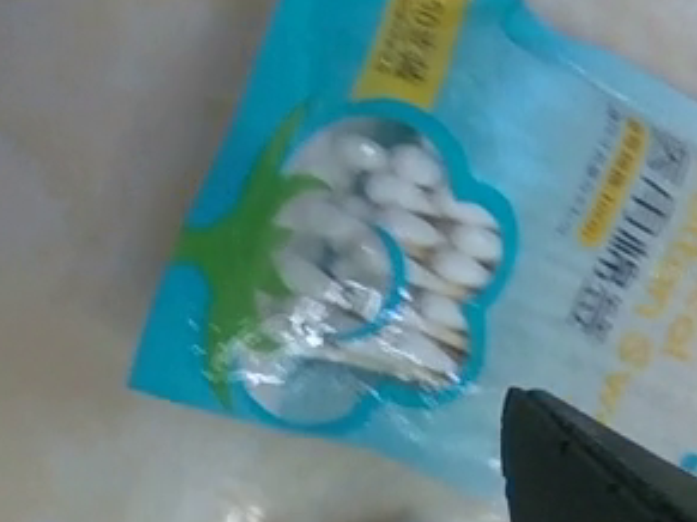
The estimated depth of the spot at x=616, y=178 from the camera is 0.201 metres.
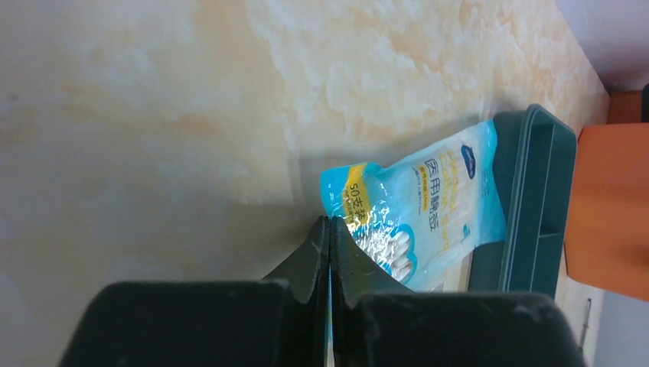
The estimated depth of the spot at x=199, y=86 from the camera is 0.108 metres.
